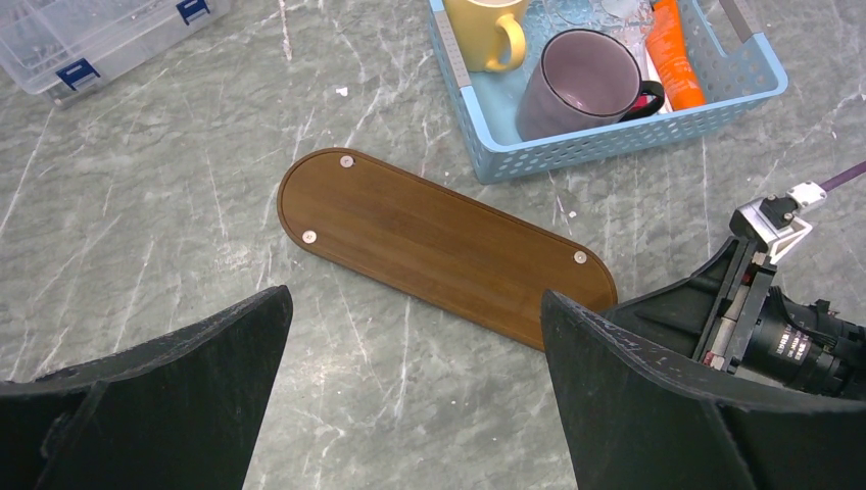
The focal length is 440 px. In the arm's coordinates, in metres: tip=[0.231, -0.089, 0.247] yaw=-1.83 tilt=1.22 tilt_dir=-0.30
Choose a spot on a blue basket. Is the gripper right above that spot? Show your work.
Blue basket: pixel (743, 79)
Spot straight below the gripper: (394, 359)
Offset right in the picture ≈ 0.327 m
Offset up in the picture ≈ 0.262 m
Picture right, in the arm's axes = (cos(yaw), sin(yaw)) = (cos(-1.83), sin(-1.83)) = (-0.256, -0.967)
Picture up, in the arm's axes = (-sin(yaw), cos(yaw)) = (0.967, -0.256)
Move = offset right · picture right + offset up · picture up = 0.327 · (-0.256, -0.967) + 0.262 · (0.967, -0.256) = (0.170, -0.383) m
New position = tip + move = (0.231, -0.089) + (0.170, -0.383) = (0.401, -0.472) m
Length of the move = √(0.170² + (-0.383)²) = 0.419 m
Lined up (within 0.02 m)? 0.419 ≥ 0.02, so no
